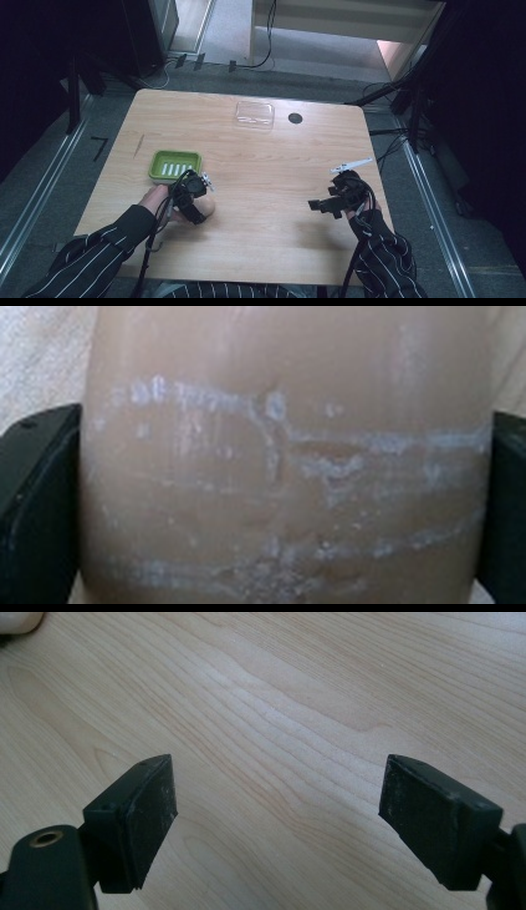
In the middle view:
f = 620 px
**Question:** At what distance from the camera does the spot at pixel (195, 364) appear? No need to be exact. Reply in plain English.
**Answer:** Estimated at 7cm.

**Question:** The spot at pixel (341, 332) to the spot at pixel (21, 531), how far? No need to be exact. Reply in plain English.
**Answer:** Just about 4cm.

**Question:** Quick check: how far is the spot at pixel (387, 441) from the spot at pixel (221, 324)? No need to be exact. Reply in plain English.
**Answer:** Best guess: 2cm.

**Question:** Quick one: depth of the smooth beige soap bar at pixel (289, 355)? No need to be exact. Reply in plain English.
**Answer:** The depth is 7cm.

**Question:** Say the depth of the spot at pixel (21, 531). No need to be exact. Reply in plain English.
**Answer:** 7cm, roughly.

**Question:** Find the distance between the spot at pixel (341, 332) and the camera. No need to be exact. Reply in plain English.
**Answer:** It's 7cm away.

